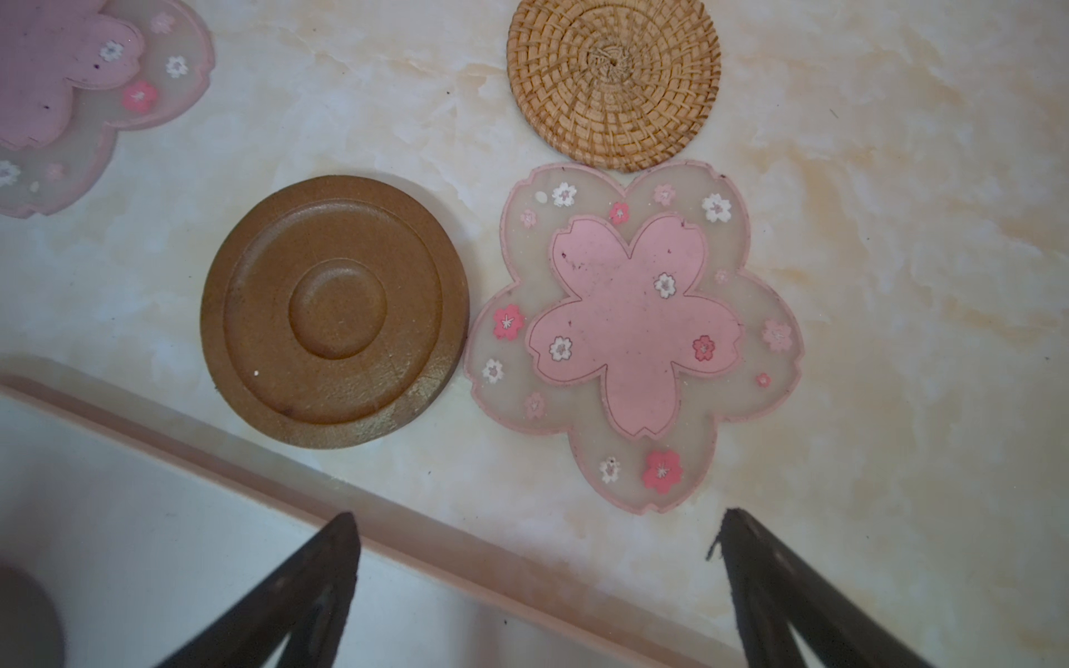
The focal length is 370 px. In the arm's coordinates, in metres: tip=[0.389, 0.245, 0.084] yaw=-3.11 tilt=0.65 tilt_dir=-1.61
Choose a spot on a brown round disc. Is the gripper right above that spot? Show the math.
Brown round disc: at (336, 313)
Spot straight below the gripper: (528, 480)
Offset right in the picture ≈ -0.086 m
Offset up in the picture ≈ 0.065 m
Picture right, in the arm's axes = (cos(yaw), sin(yaw)) = (cos(-3.11), sin(-3.11)) = (-1.000, -0.032)
Picture up, in the arm's axes = (-sin(yaw), cos(yaw)) = (0.032, -1.000)
Move = offset right * picture right + offset up * picture up = -0.086 * (-1.000, -0.032) + 0.065 * (0.032, -1.000) = (0.088, -0.062) m
Target = tip + move = (0.389, 0.245) + (0.088, -0.062) = (0.477, 0.183) m
Length of the move = sqrt(0.088^2 + (-0.062)^2) = 0.108 m
Lined up (within 0.02 m)? 0.108 >= 0.02, so no
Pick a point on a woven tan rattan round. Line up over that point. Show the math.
Woven tan rattan round: at (613, 82)
Spot straight below the gripper: (528, 480)
Offset right in the picture ≈ 0.040 m
Offset up in the picture ≈ 0.178 m
Picture right, in the arm's axes = (cos(yaw), sin(yaw)) = (cos(-3.11), sin(-3.11)) = (-1.000, -0.032)
Picture up, in the arm's axes = (-sin(yaw), cos(yaw)) = (0.032, -1.000)
Move = offset right * picture right + offset up * picture up = 0.040 * (-1.000, -0.032) + 0.178 * (0.032, -1.000) = (-0.034, -0.179) m
Target = tip + move = (0.389, 0.245) + (-0.034, -0.179) = (0.355, 0.066) m
Length of the move = sqrt((-0.034)^2 + (-0.179)^2) = 0.182 m
Lined up to begin with (within 0.02 m)? 0.182 >= 0.02, so no
